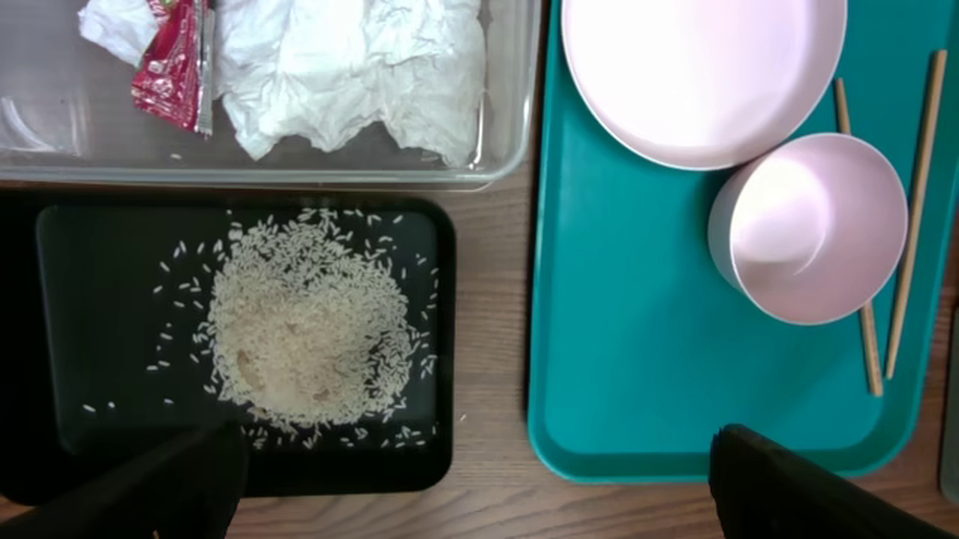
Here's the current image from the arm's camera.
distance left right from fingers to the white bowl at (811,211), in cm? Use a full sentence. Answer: The left-right offset of the white bowl at (811,211) with respect to the end effector is 23.5 cm right.
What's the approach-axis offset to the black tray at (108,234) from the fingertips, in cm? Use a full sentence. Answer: Moving straight along its axis, the tool tip reaches the level of the black tray at (108,234) after 21.2 cm.
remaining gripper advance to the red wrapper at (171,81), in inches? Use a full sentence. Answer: Projected onto the approach axis, the distance from the fingertips to the red wrapper at (171,81) comes to 7.8 in.
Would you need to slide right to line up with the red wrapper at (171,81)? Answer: no
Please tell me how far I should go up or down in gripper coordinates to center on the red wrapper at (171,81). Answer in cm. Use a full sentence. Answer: The up/down offset of the red wrapper at (171,81) from the tool axis, in the gripper's frame, is 5.1 cm up.
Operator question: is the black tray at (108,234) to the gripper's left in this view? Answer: yes
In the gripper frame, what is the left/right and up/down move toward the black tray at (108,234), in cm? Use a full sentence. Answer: To center the black tray at (108,234) on the tool axis, the gripper moves 23.5 cm left and 4.0 cm down.
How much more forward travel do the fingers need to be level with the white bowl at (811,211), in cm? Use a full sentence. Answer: Only counting the approach direction, the white bowl at (811,211) is forward of the fingertip plane by 25.7 cm.
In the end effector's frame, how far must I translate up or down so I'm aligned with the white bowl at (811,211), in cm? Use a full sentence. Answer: In the gripper's own frame, the vertical correction needed to align with the white bowl at (811,211) is 4.1 cm down.
